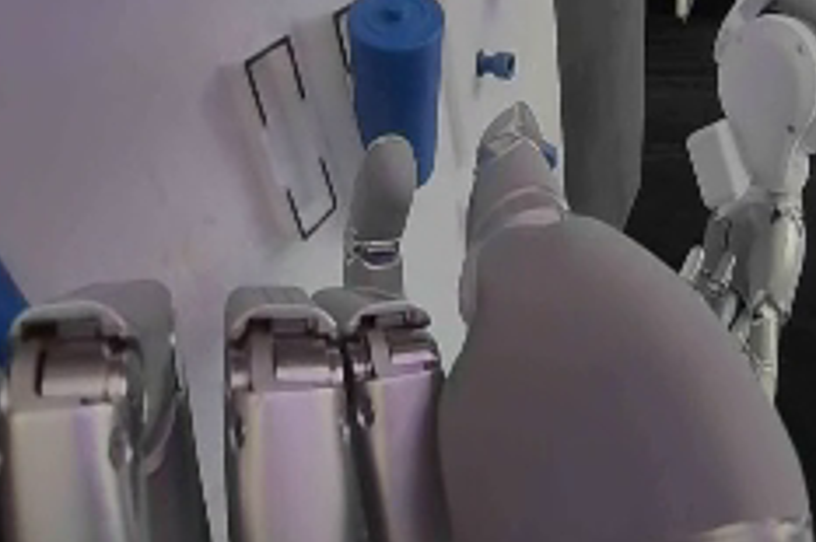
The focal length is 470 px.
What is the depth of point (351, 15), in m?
0.155
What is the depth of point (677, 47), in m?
2.027
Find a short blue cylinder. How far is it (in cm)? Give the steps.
Location: (390, 33)
Endpoints: (355, 83), (439, 83)
Apparent size = 439 - 355 = 84 px
Physical size ≈ 3.0 cm
Distance = focal length · physical size / apparent size = 470 · 3.0 / 84 = 16.8 cm
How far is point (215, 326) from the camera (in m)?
0.146
